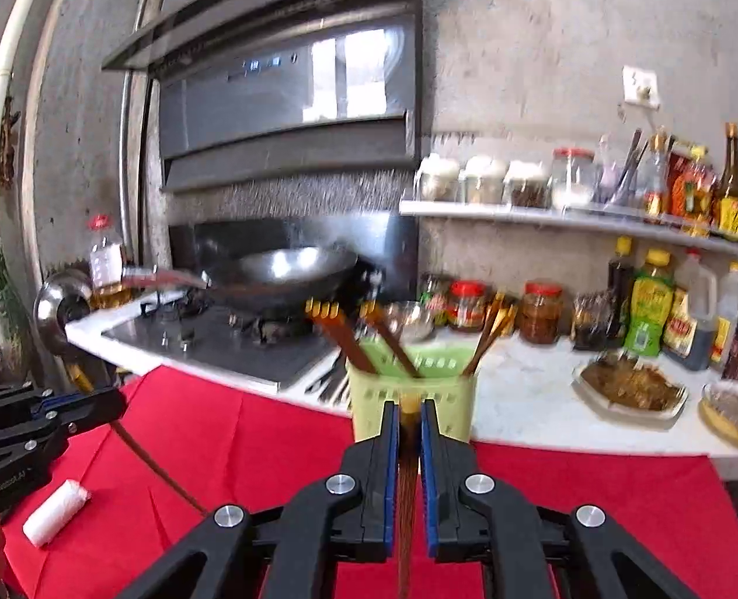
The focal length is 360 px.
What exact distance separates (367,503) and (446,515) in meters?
0.017

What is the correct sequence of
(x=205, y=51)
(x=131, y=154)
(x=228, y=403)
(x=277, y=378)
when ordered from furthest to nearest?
(x=131, y=154), (x=205, y=51), (x=277, y=378), (x=228, y=403)

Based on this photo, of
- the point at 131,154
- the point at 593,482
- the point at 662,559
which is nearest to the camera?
the point at 662,559

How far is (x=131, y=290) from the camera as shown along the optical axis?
1.228 m

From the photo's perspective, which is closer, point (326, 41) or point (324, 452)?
point (324, 452)

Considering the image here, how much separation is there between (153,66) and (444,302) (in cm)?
127.3

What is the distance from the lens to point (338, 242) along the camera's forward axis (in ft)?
3.101

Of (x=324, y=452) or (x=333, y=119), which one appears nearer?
(x=324, y=452)

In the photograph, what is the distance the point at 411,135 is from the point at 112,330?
3.235 feet

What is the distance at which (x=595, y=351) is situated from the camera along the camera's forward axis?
0.672 metres

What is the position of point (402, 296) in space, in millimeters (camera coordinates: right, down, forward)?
(85, -8, 915)

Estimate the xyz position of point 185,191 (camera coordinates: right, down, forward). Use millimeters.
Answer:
(-658, -392, 1124)

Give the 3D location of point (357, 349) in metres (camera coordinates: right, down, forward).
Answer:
(-0.011, 0.047, 0.338)

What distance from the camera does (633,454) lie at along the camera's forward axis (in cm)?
35.9

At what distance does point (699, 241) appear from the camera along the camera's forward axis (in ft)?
1.587

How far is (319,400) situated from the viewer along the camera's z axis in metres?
0.562

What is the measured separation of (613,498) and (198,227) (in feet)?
4.287

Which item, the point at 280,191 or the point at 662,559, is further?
the point at 280,191

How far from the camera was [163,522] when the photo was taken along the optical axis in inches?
11.94

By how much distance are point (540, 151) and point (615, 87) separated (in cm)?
26.2

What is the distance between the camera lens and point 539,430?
45.4 centimetres

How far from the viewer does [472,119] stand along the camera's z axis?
28.74 inches

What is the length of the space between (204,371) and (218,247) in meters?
0.593
